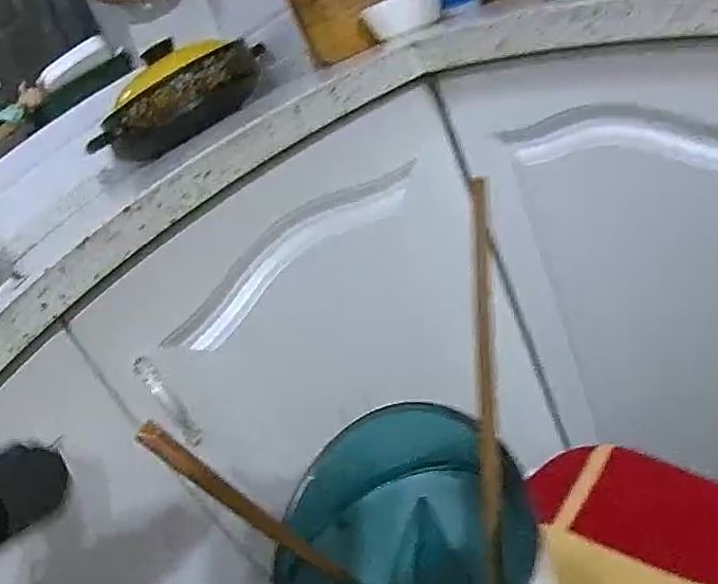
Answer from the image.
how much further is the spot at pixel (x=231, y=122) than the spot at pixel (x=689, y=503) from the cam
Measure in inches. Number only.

18.9

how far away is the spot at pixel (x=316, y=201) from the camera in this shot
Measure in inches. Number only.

26.9

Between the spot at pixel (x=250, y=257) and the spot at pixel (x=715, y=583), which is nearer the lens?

spot at pixel (x=715, y=583)

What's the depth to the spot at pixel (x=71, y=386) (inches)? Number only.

21.9

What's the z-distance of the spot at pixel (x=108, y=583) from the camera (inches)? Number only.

22.8

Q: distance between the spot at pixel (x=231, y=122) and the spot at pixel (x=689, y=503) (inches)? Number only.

27.3

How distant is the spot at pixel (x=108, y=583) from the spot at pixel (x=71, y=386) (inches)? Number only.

7.8

